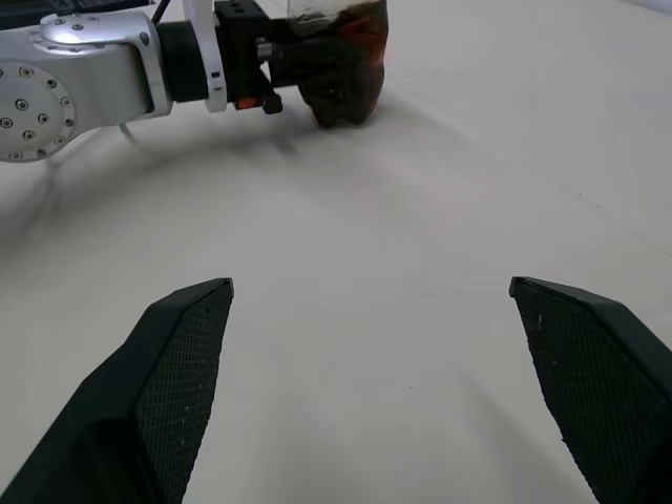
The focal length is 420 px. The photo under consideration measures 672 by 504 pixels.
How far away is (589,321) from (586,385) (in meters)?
0.012

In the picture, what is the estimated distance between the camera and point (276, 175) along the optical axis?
0.985 ft

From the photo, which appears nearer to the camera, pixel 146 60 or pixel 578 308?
pixel 578 308

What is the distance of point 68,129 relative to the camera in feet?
0.813

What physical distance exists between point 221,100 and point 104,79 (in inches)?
2.82

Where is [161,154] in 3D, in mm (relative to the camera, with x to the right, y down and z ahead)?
(-128, -76, 316)

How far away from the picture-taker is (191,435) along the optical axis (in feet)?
0.246

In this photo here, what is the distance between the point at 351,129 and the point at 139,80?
16.1 cm

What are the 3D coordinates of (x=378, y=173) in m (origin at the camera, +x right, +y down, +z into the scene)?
(0.037, -0.058, 0.301)

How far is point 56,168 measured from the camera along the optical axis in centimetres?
30.6

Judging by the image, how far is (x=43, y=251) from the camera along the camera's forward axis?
0.253m

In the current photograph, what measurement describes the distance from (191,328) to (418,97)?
0.352 meters

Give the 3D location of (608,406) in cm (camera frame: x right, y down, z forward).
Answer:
(4.7, 2.6, 6.8)

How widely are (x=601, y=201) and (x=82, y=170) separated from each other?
37.2 cm

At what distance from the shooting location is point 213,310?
9.0 cm

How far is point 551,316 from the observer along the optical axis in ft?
0.282

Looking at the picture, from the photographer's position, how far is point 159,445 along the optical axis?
0.062 meters

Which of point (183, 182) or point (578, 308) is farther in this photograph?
point (183, 182)

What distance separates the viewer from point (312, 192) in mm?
288

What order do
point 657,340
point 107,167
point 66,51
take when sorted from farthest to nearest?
1. point 107,167
2. point 66,51
3. point 657,340

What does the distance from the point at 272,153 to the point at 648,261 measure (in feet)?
0.849

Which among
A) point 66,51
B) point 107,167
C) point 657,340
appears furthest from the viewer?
point 107,167

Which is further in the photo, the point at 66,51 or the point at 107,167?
the point at 107,167
